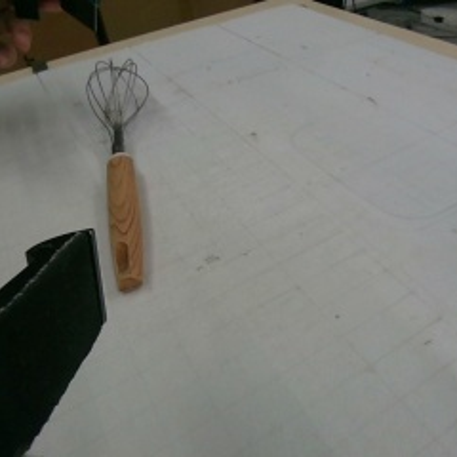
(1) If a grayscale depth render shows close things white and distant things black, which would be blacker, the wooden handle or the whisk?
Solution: the whisk
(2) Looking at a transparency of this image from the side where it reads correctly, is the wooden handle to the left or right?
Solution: left
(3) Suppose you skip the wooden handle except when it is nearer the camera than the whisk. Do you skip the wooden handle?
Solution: no
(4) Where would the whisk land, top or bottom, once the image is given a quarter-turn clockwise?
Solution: top
